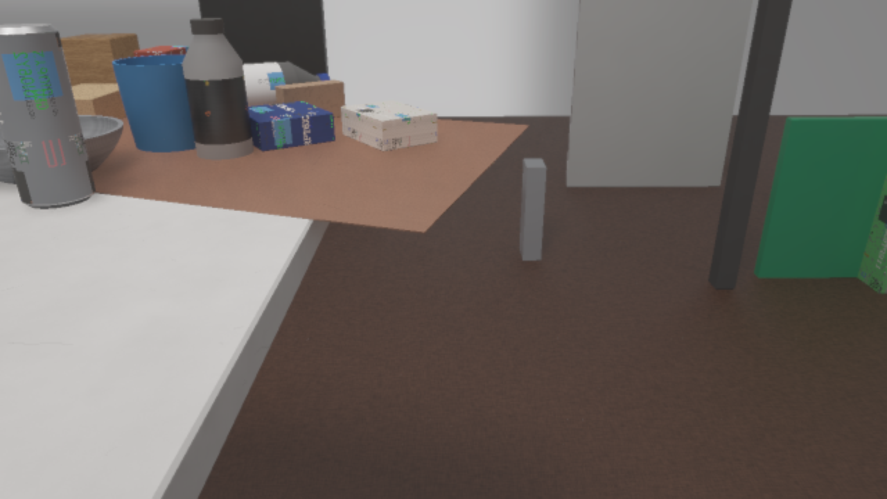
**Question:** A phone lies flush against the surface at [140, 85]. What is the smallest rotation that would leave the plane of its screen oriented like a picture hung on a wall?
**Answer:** 3 deg

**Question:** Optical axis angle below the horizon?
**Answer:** 23 deg

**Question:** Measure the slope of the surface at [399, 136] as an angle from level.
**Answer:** 90 deg

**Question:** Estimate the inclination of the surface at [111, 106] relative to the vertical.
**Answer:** 0 deg

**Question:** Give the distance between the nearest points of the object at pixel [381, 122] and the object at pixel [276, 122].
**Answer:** 2.0cm

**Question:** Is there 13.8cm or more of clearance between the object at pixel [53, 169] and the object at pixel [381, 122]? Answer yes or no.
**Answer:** yes

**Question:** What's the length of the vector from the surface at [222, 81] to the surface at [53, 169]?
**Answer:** 17.7cm

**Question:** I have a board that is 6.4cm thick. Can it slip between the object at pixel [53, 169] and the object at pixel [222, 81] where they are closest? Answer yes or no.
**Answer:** yes

